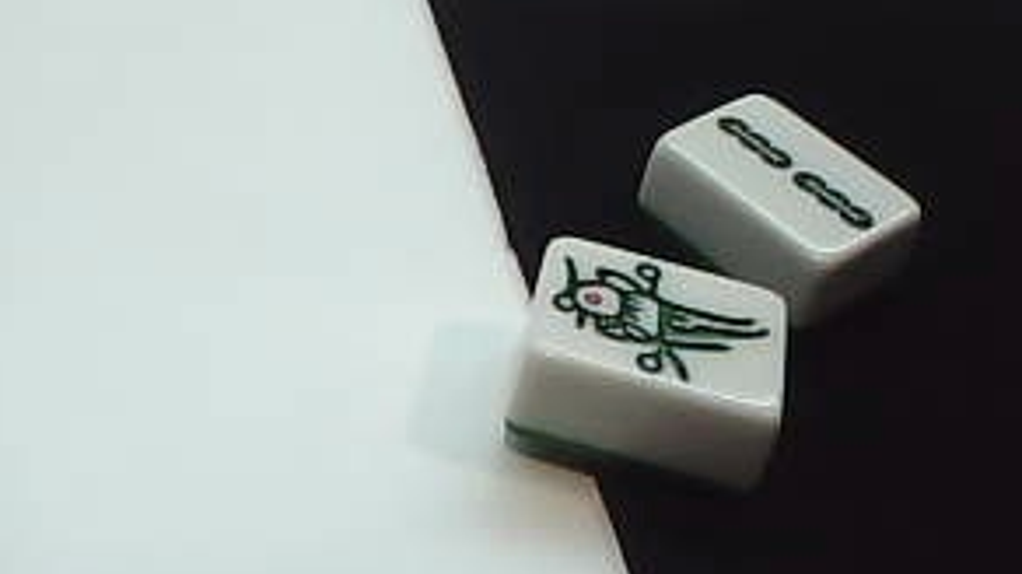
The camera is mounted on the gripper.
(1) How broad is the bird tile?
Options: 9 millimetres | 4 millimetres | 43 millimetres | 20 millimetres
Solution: 43 millimetres
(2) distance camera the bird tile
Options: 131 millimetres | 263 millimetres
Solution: 263 millimetres
